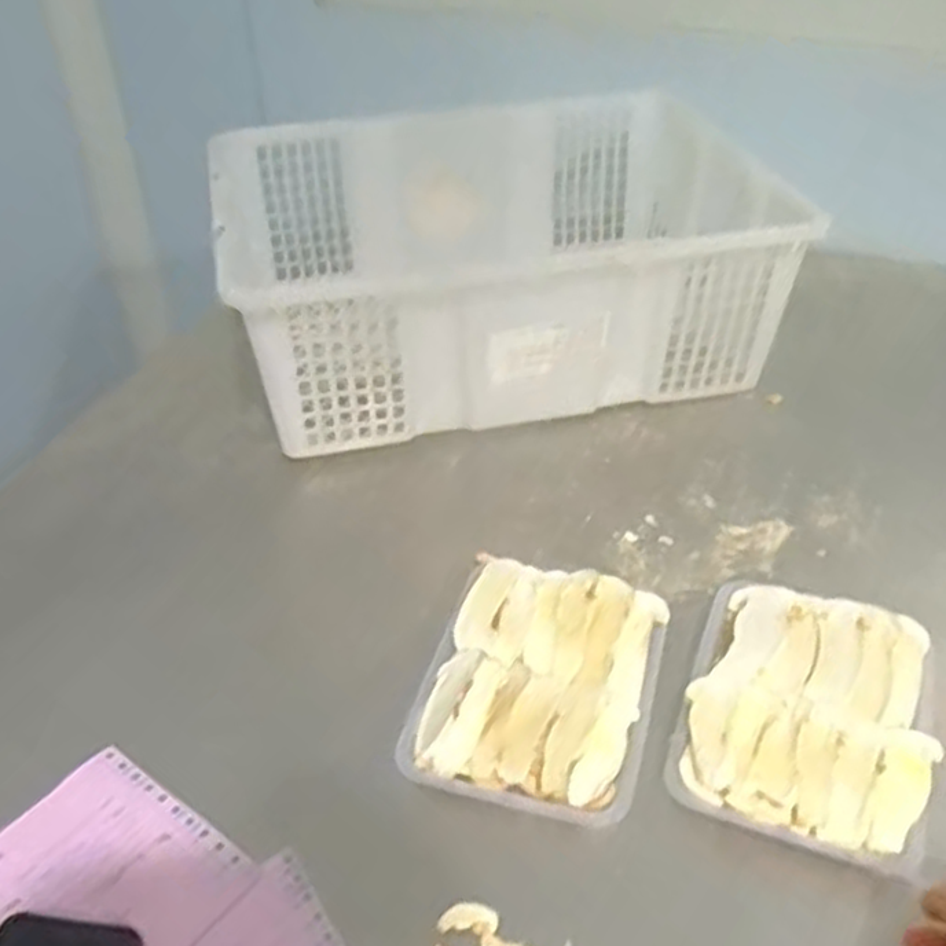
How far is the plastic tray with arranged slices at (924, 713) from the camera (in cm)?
58.1
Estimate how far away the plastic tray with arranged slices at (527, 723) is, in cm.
59.9
